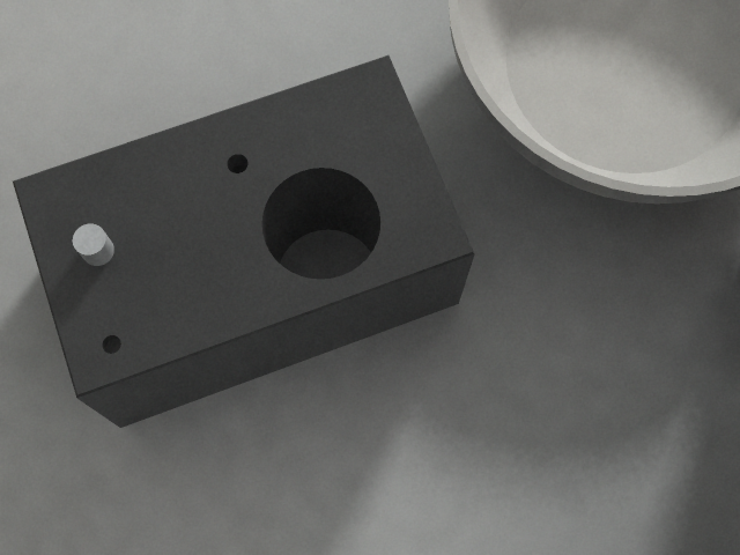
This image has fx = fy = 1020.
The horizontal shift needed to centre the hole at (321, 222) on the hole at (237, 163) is 1 inch.
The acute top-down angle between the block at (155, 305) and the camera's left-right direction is 21°.
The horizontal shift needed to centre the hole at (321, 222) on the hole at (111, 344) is 2 inches.
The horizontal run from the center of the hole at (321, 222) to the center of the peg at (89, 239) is 2 inches.
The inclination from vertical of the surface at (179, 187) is 90°.
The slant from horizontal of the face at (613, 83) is 0°.
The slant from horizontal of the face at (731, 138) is 45°.
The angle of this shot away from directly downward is 17°.
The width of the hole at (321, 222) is 1 inch.
